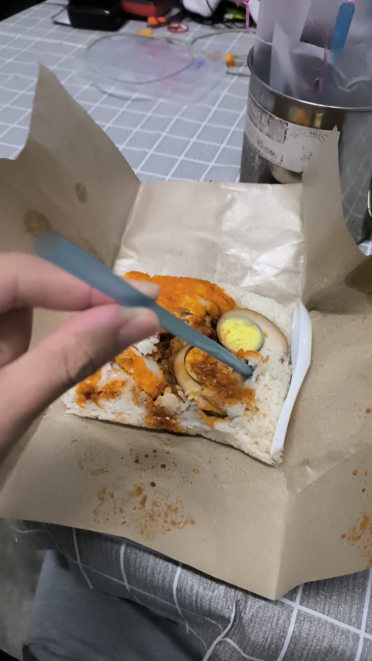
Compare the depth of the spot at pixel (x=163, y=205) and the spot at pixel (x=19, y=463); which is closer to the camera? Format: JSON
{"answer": "spot at pixel (x=19, y=463)"}
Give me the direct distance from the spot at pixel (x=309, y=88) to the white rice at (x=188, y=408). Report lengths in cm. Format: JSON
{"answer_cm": 25.9}
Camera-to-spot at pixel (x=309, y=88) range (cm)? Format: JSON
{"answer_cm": 38.5}
